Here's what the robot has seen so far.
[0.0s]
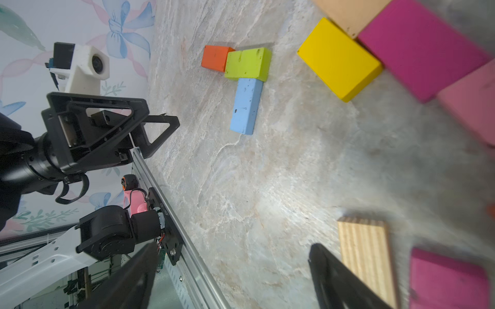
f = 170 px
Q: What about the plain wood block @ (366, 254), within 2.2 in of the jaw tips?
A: No.
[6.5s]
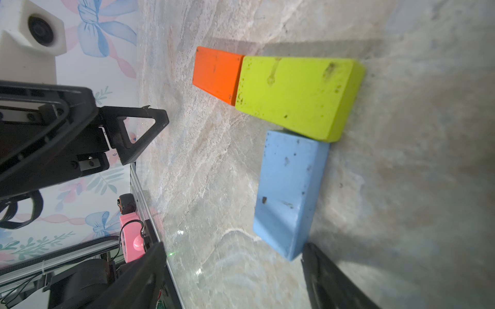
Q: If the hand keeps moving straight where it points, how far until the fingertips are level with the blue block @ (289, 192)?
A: 0.3 in.
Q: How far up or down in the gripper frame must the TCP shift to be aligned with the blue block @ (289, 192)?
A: 1.3 in up.
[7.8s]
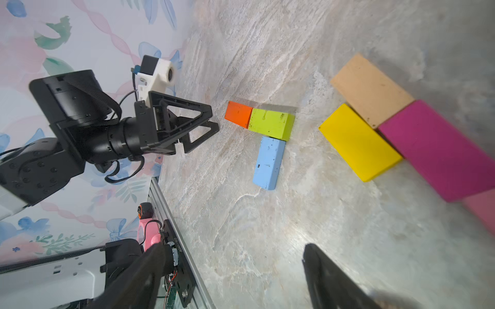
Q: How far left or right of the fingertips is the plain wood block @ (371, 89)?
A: 4.4 in to the right.
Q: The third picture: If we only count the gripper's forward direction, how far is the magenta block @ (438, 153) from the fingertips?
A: 1.6 in.
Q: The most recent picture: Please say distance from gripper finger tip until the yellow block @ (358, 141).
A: 5.1 in.
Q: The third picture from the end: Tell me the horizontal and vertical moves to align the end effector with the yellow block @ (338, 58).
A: 3.1 in to the right, 3.5 in up.
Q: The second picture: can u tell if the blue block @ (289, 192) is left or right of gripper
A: Right.
